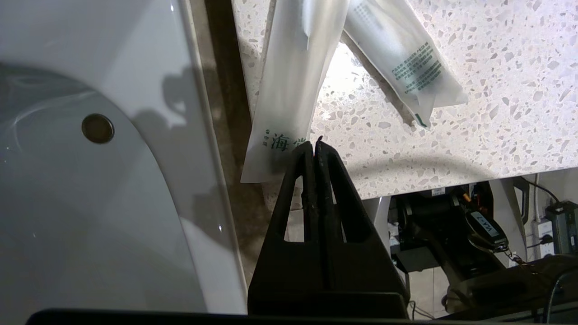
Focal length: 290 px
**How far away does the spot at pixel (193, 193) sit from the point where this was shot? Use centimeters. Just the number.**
44.7

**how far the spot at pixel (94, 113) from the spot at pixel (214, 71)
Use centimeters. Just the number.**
59.9

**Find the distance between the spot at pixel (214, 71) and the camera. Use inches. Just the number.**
16.6

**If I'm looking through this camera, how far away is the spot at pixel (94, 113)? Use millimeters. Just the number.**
828

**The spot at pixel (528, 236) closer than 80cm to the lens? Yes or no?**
No

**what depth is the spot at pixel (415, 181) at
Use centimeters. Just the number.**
18.8

